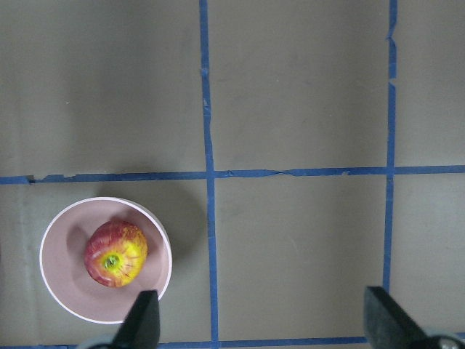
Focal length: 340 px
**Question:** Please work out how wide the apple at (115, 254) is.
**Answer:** Something like 0.071 meters.

